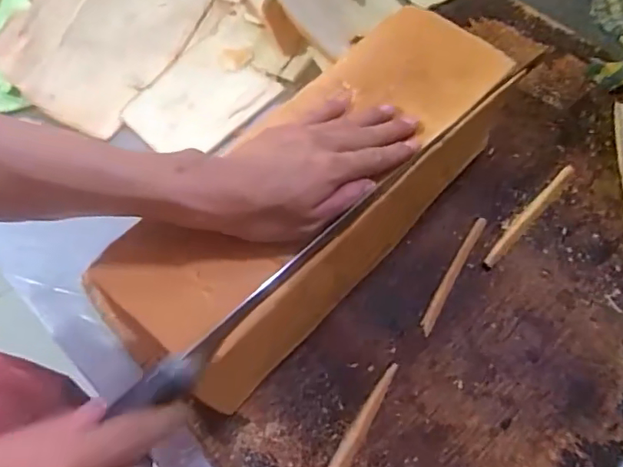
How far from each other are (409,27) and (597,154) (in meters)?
0.240

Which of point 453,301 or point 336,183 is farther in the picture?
point 453,301

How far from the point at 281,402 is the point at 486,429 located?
0.556 feet

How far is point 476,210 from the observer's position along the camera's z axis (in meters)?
0.546

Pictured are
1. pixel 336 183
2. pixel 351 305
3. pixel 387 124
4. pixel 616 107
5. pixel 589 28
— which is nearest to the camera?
pixel 336 183

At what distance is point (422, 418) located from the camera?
457mm

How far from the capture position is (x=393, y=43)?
514 millimetres

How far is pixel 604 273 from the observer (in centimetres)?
51.3

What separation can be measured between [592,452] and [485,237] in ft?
0.660

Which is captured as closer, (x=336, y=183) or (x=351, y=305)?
(x=336, y=183)

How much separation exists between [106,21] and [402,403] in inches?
20.35

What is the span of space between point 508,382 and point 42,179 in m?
0.393

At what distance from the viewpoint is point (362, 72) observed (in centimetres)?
49.1

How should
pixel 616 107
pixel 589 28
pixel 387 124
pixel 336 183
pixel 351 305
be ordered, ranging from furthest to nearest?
1. pixel 589 28
2. pixel 616 107
3. pixel 351 305
4. pixel 387 124
5. pixel 336 183

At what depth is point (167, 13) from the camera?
25.32 inches

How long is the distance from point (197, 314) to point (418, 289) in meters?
0.215

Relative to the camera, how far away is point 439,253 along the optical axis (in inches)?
20.45

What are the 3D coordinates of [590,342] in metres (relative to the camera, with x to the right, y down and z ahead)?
(0.243, 0.095, 0.483)

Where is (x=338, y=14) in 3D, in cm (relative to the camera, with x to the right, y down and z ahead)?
(3.2, -25.9, 65.3)

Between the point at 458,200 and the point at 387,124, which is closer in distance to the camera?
the point at 387,124

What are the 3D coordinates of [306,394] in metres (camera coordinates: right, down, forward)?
(-0.005, 0.137, 0.471)

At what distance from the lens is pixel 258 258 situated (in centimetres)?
39.4

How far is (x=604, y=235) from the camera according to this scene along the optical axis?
53.4 cm
